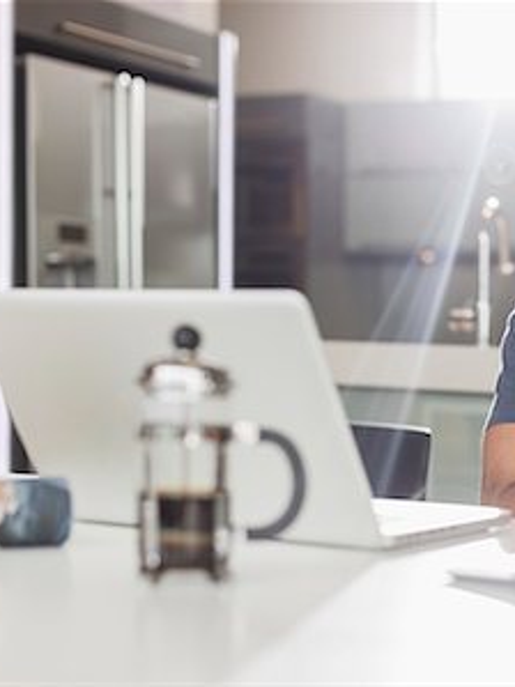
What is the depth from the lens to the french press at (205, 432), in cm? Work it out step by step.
Opposite edges: (192, 325), (192, 569)
Actual size across the line of sight ~ 16.5 cm
Apparent size = 569 - 325 = 244 px
Focal length ~ 1600 px
Depth = focal length * actual size / apparent size = 1600 * 16.5 / 244 = 108.2 cm
